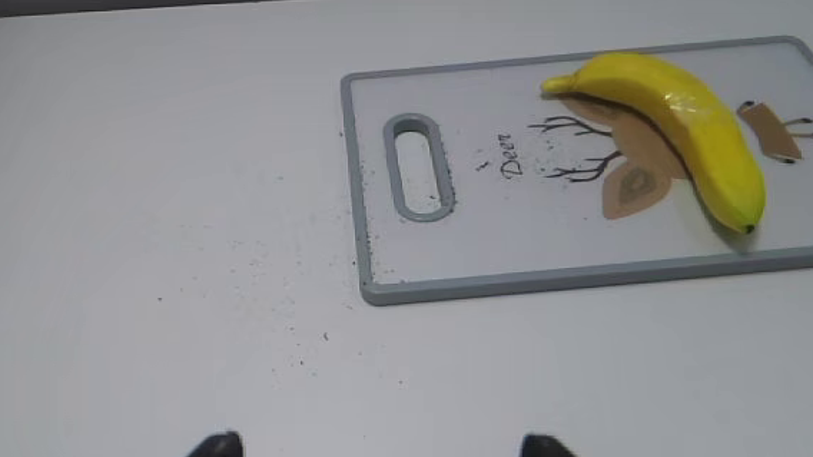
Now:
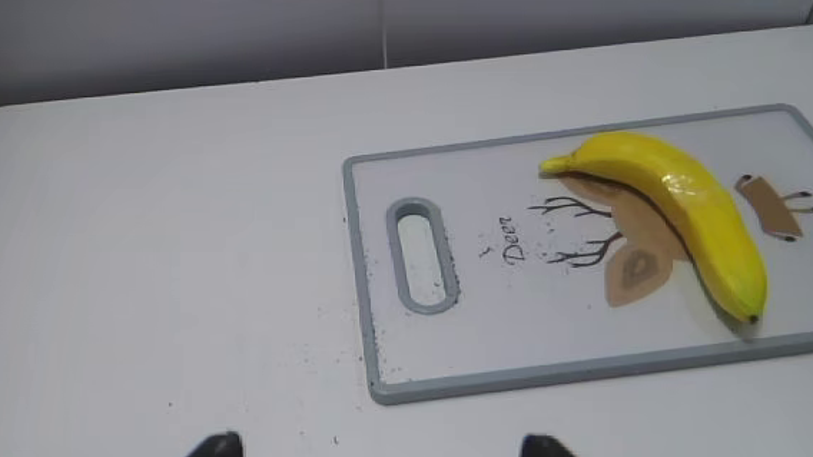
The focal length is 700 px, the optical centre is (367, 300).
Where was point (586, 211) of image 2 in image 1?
[586, 130]
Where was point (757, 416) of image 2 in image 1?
[749, 323]
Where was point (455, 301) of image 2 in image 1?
[451, 210]
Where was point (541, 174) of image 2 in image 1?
[542, 94]
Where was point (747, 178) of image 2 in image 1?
[750, 104]
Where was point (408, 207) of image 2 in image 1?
[406, 122]
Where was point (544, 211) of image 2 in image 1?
[544, 129]
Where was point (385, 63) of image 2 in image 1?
out of view
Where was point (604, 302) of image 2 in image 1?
[600, 216]
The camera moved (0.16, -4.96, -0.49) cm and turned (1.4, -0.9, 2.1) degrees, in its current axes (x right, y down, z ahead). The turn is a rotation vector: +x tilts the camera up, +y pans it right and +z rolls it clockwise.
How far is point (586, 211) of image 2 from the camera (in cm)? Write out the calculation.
In image 1: (586, 130)
Lens distortion: small
With the camera's turn undone = (586, 130) rotated by (-1.4, 0.9, -2.1) degrees = (591, 139)
Parallax in y = 139 − 211 = -72 px
Pixels from centre = 139 − 300 = -161 px
Depth = (focal length × move down − pixels from centre × move ahead) / parallax = (700 × (-4.96) − (-161) × (-0.49)) / (-72) = (-3472 − 78.89) / (-72) = -3550.89 / (-72) = 49.3 cm
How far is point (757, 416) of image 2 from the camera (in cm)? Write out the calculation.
In image 1: (749, 323)
Lens distortion: small
With the camera's turn undone = (749, 323) rotated by (-1.4, 0.9, -2.1) degrees = (765, 326)
Parallax in y = 326 − 416 = -90 px
Pixels from centre = 326 − 300 = 26 px
Depth = (focal length × move down − pixels from centre × move ahead) / parallax = (700 × (-4.96) − 26 × (-0.49)) / (-90) = (-3472 − (-12.74)) / (-90) = -3459.26 / (-90) = 38.4 cm
